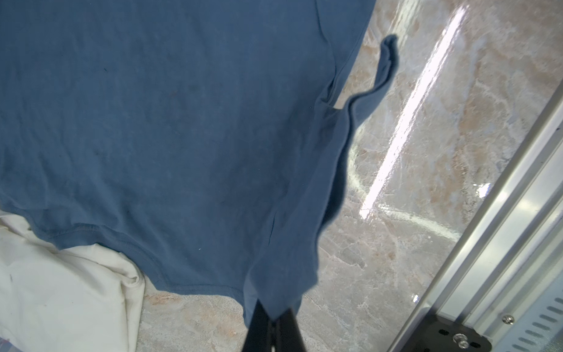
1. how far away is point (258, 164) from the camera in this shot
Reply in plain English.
The photo places point (258, 164) at a depth of 22 cm.
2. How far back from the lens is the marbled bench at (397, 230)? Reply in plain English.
From the viewpoint of this photo, the marbled bench at (397, 230) is 22 cm away.
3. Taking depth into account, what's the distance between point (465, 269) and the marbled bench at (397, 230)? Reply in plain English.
Going straight from point (465, 269) to the marbled bench at (397, 230) covers 8 cm.
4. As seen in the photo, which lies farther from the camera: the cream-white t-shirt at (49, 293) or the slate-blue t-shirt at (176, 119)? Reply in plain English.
Between the cream-white t-shirt at (49, 293) and the slate-blue t-shirt at (176, 119), the more distant from the lens is the cream-white t-shirt.
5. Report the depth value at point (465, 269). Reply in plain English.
The camera depth at point (465, 269) is 22 cm.
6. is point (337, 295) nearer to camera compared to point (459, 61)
no
